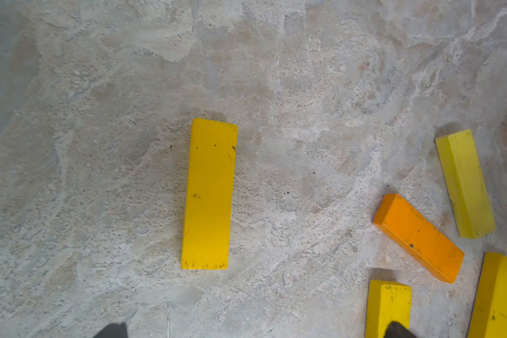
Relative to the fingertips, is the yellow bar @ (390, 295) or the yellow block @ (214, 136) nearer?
the yellow block

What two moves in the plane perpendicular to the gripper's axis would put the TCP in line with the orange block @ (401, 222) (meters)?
right 0.115 m and down 0.040 m

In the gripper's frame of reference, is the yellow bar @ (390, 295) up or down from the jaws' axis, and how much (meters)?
down 0.080 m

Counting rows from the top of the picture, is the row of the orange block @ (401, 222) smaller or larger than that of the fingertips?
smaller

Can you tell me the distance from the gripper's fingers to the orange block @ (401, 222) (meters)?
0.167 m

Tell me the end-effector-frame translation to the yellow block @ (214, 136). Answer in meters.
left 0.025 m, up 0.029 m and forward 0.106 m

